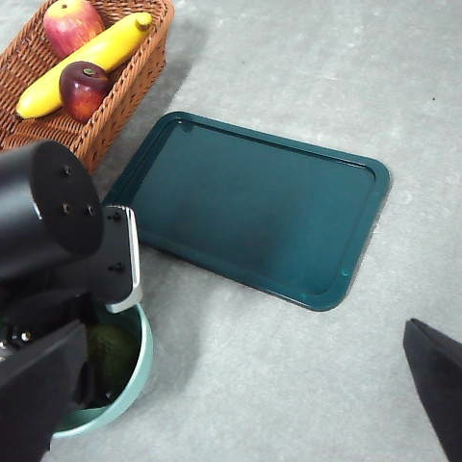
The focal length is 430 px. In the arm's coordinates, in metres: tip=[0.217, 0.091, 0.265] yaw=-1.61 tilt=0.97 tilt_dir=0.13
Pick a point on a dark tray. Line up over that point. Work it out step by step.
Dark tray: pixel (251, 206)
Where the gripper would land: (317, 448)
Offset right in the picture ≈ -0.045 m
Offset up in the picture ≈ 0.212 m
Picture right, in the arm's axes = (cos(yaw), sin(yaw)) = (cos(-1.61), sin(-1.61)) = (-0.039, -0.999)
Picture up, in the arm's axes = (-sin(yaw), cos(yaw)) = (0.999, -0.039)
Move = offset right × picture right + offset up × picture up = -0.045 × (-0.039, -0.999) + 0.212 × (0.999, -0.039) = (0.214, 0.037) m
New position = tip + move = (0.217, 0.091) + (0.214, 0.037) = (0.431, 0.128) m
Length of the move = √(0.214² + 0.037²) = 0.217 m
Lined up before the move (within 0.02 m)? 0.217 ≥ 0.02, so no
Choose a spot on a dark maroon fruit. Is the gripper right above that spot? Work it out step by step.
Dark maroon fruit: pixel (84, 87)
Where the gripper would land: (317, 448)
Offset right in the picture ≈ -0.211 m
Offset up in the picture ≈ 0.339 m
Picture right, in the arm's axes = (cos(yaw), sin(yaw)) = (cos(-1.61), sin(-1.61)) = (-0.039, -0.999)
Picture up, in the arm's axes = (-sin(yaw), cos(yaw)) = (0.999, -0.039)
Move = offset right × picture right + offset up × picture up = -0.211 × (-0.039, -0.999) + 0.339 × (0.999, -0.039) = (0.347, 0.198) m
New position = tip + move = (0.217, 0.091) + (0.347, 0.198) = (0.564, 0.289) m
Length of the move = √(0.347² + 0.198²) = 0.400 m
Lined up (within 0.02 m)? 0.400 ≥ 0.02, so no
